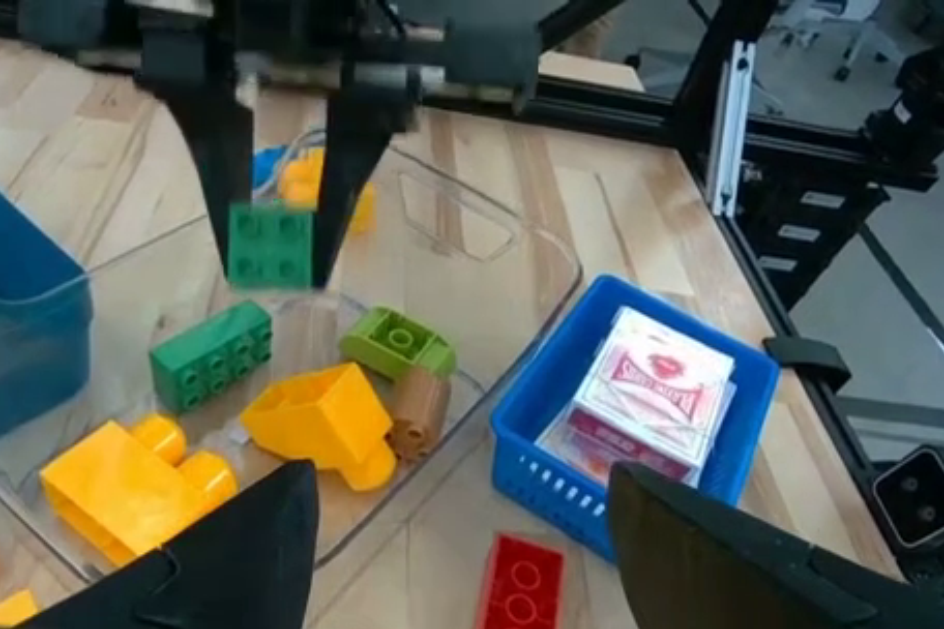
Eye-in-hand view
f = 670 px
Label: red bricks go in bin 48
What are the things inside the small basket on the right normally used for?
Playing card games.
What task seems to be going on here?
Robot grippers seem to be picking up and sorting toy building blocks.
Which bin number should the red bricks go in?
The red bricks should go in bin 48.
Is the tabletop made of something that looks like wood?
Yes, the tabletop has a wood-grain look.
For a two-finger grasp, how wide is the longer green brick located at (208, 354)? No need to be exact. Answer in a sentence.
The width across the longer green brick located at (208, 354) works out to 38 mm.
